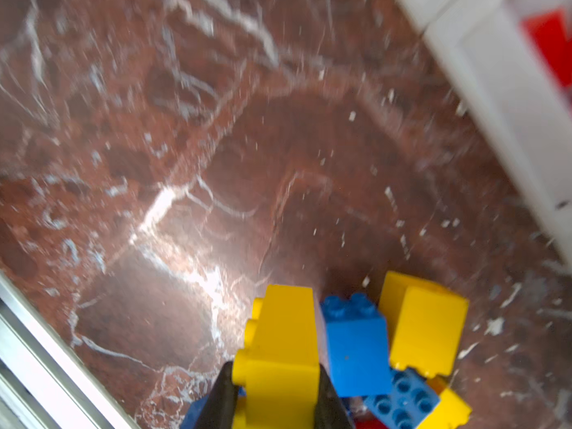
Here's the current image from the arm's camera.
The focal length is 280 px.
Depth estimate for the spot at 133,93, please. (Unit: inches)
About 6.9 inches.
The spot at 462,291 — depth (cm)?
About 17.9 centimetres.
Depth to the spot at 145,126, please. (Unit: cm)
About 17.6 centimetres.
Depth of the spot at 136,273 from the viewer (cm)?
About 18.0 centimetres.
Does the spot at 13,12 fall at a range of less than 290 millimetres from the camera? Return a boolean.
True
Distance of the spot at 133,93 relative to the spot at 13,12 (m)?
About 0.097 metres.
